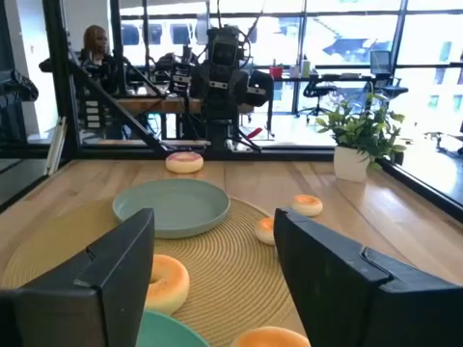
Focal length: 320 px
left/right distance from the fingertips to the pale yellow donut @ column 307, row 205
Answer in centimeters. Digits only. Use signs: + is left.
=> -16.8
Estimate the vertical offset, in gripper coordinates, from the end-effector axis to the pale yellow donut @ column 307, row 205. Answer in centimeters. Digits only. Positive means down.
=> 16.5
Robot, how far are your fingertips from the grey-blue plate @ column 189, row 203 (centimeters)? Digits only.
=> 41.7
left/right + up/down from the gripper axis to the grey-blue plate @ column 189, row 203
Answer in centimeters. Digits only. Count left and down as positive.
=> (1.5, 17.8)
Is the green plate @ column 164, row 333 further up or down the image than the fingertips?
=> down
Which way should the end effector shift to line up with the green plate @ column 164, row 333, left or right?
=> left
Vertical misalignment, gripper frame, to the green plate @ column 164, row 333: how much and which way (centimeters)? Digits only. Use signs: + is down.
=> 16.7
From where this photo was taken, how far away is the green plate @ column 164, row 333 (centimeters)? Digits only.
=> 26.8
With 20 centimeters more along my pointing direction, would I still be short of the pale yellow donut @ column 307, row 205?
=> yes
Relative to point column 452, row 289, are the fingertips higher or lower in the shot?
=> higher
